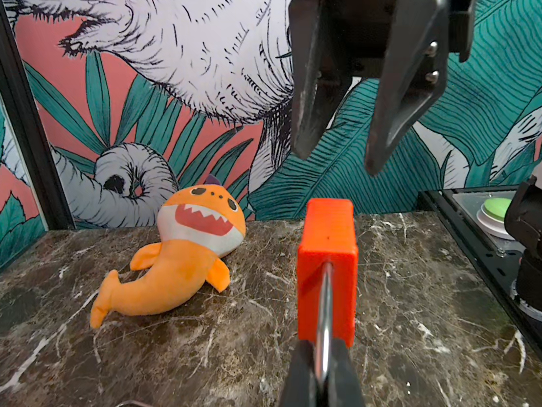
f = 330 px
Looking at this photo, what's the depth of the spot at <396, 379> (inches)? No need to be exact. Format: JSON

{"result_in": 13}

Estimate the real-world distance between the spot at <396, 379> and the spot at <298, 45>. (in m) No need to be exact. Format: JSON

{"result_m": 0.33}

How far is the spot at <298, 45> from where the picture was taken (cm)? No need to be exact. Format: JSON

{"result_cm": 16}

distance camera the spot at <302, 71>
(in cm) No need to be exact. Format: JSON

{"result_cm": 16}

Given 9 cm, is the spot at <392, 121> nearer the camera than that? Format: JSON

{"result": false}

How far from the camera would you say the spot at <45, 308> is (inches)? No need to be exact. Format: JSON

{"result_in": 20}

